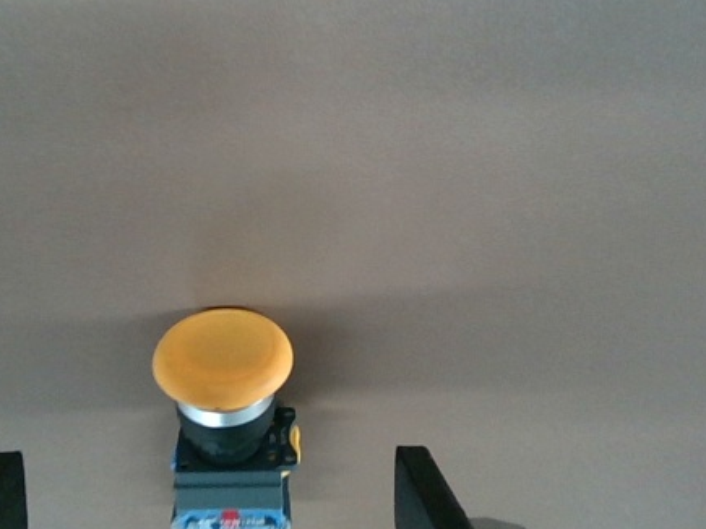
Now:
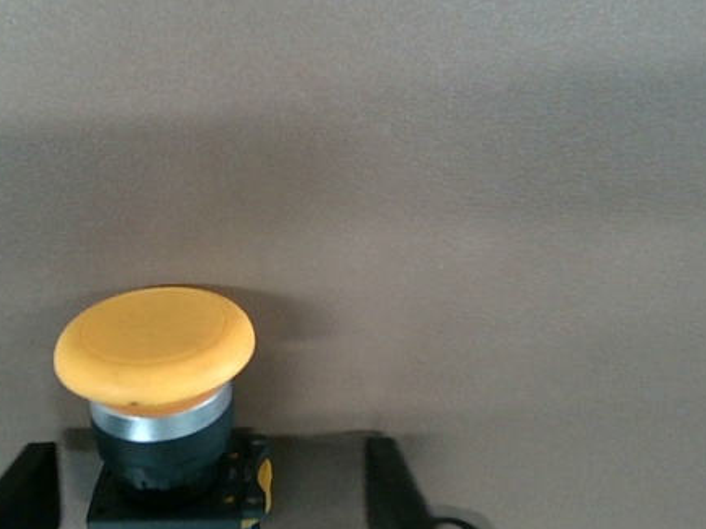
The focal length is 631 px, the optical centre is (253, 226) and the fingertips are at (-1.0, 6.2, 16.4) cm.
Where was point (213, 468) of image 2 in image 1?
[261, 439]
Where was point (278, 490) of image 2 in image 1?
[301, 442]
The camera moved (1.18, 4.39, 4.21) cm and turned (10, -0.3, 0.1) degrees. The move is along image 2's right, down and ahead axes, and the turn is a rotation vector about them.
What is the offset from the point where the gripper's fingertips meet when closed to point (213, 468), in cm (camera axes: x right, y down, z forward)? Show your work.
Same point in image 1: (261, 439)
Lens distortion: small
With the camera's turn undone = (261, 439) rotated by (-10, 0.3, -0.1) degrees = (266, 571)
Parallax in y = 571 - 468 = 103 px
Pixels from centre = 571 - 226 = 345 px
Depth = (focal length · move down - pixels from centre · move ahead) / parallax = (631 · 4.39 - 345 · 4.21) / 103 = (2770.09 - 1452.45) / 103 = 1317.64 / 103 = 12.8 cm
Right of the camera = (x - centre x) · depth / focal length = (213 - 253) · 12.8 / 631 = -0.8 cm
Down from the camera = (y - centre y) · depth / focal length = (468 - 226) · 12.8 / 631 = 4.9 cm
From the fingertips = (right, down, depth) - fingertips = (-0.8, 4.9, 12.8) - (-1.0, 6.2, 16.4) = (0.2, -1.3, -3.6) cm
Between the fingers? maybe
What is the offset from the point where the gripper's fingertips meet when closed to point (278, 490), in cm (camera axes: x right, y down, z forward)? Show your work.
Same point in image 1: (301, 442)
Lens distortion: small
With the camera's turn undone = (301, 442) rotated by (-10, 0.3, -0.1) degrees = (309, 574)
Parallax in y = 574 - 490 = 84 px
Pixels from centre = 574 - 226 = 348 px
Depth = (focal length · move down - pixels from centre · move ahead) / parallax = (631 · 4.39 - 348 · 4.21) / 84 = (2770.09 - 1465.08) / 84 = 1305.01 / 84 = 15.5 cm
Right of the camera = (x - centre x) · depth / focal length = (278 - 253) · 15.5 / 631 = 0.6 cm
Down from the camera = (y - centre y) · depth / focal length = (490 - 226) · 15.5 / 631 = 6.5 cm
From the fingertips = (right, down, depth) - fingertips = (0.6, 6.5, 15.5) - (-1.0, 6.2, 16.4) = (1.6, 0.3, -0.9) cm
Between the fingers? yes
